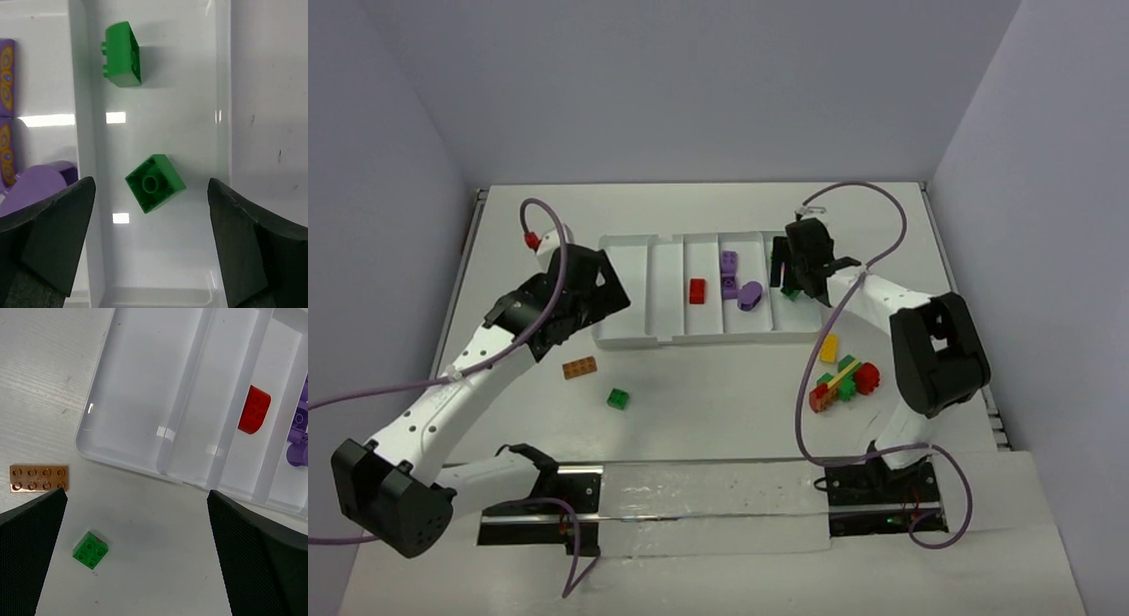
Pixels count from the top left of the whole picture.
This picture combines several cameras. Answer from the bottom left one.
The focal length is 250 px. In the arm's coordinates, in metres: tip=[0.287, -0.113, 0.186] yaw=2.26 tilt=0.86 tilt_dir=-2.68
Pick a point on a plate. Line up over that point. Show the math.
Plate: pixel (39, 477)
Spot straight below the gripper: (105, 470)
Error right in the picture ≈ -0.078 m
Error up in the picture ≈ -0.008 m
Picture right, in the arm's axes = (cos(yaw), sin(yaw)) = (cos(2.26), sin(2.26)) = (-0.636, 0.772)
Picture up, in the arm's axes = (-sin(yaw), cos(yaw)) = (-0.772, -0.636)
Move = error right · picture right + error up · picture up = -0.078 · (-0.636, 0.772) + (-0.008) · (-0.772, -0.636) = (0.056, -0.055) m
Goal = tip + move = (0.287, -0.113) + (0.056, -0.055) = (0.343, -0.168) m
Length of the move = √(0.056² + (-0.055)²) = 0.078 m
Lined up before moving (within 0.02 m)? 0.078 ≥ 0.02, so no
